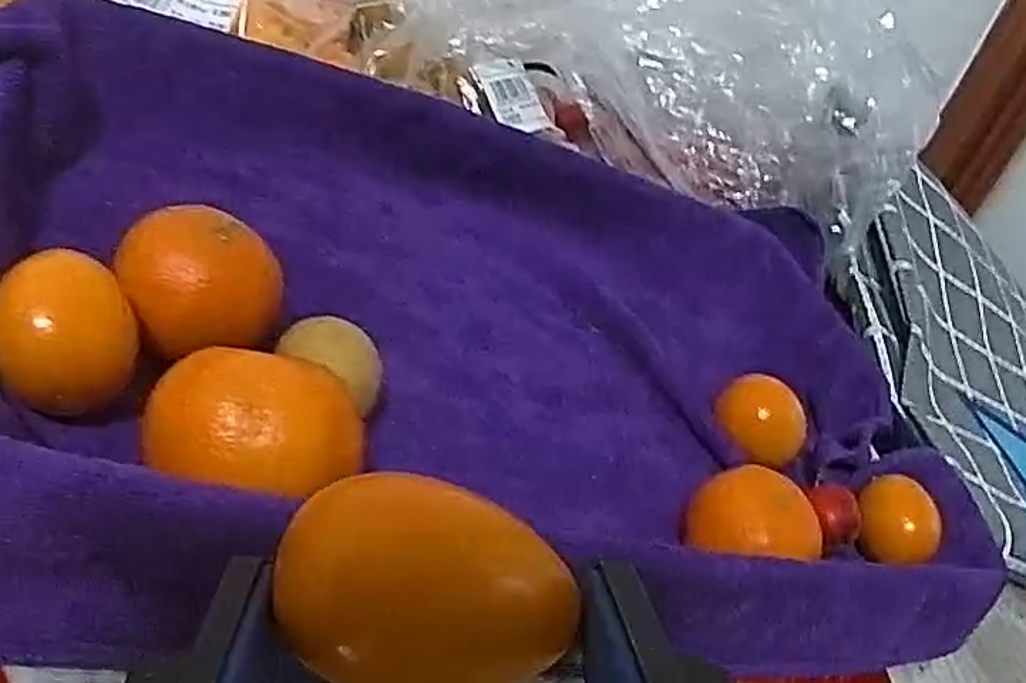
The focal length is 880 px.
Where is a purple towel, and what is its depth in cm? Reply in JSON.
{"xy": [558, 312], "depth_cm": 31.0}
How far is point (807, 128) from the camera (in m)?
0.41
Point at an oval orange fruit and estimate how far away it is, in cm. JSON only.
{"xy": [409, 588], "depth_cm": 10.7}
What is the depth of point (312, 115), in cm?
30.7
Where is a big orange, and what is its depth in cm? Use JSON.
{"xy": [226, 414], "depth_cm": 15.4}
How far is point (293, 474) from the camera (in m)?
0.15
